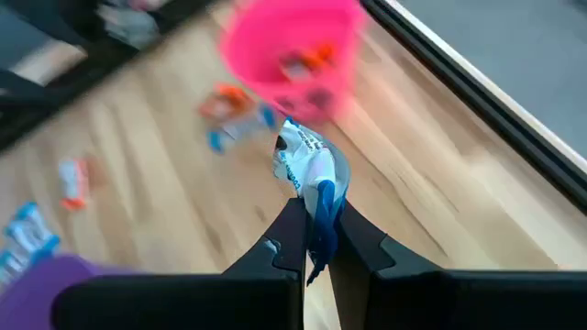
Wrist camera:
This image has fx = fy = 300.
What's the as-the-crow-flies distance from the blue-and-white candy at pixel (312, 170) to point (415, 74)?
1: 112.9 centimetres
2: 61.5 centimetres
3: 207.2 centimetres
4: 33.5 centimetres
-> 4
What's the as-the-crow-flies distance from point (249, 291) to point (568, 136)?
1: 339.7 centimetres
2: 220.1 centimetres
3: 142.6 centimetres
-> 3
What's the as-the-crow-flies distance from point (422, 85) to point (274, 53)?
1: 9.8 centimetres
2: 75.3 centimetres
3: 38.1 centimetres
4: 19.3 centimetres
-> 4
What's the as-the-crow-flies distance from point (365, 64) to point (391, 113)?
1: 8.2 centimetres
2: 5.4 centimetres
-> 1
